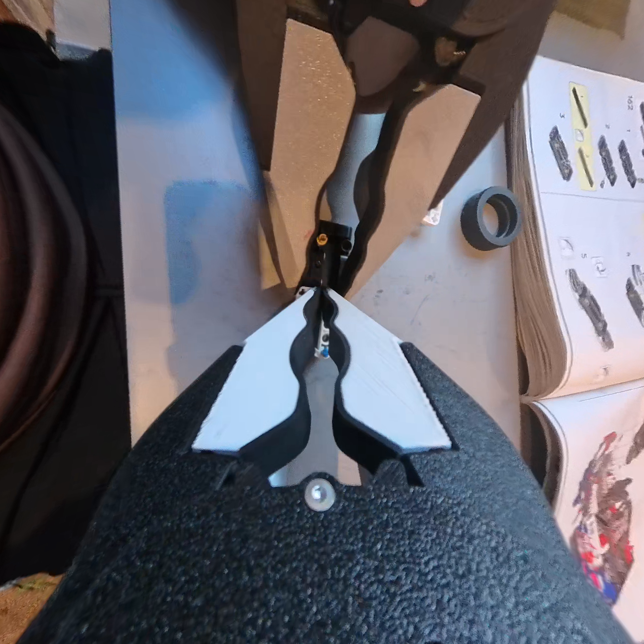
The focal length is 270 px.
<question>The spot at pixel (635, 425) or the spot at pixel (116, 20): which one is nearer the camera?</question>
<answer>the spot at pixel (116, 20)</answer>
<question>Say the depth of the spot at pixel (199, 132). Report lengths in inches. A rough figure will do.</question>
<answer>approx. 6 inches</answer>
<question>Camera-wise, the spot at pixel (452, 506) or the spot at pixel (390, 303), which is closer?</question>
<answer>the spot at pixel (452, 506)</answer>
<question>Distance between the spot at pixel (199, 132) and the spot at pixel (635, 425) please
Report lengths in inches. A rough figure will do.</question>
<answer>approx. 16 inches</answer>
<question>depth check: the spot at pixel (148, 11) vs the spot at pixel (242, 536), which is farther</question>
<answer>the spot at pixel (148, 11)</answer>
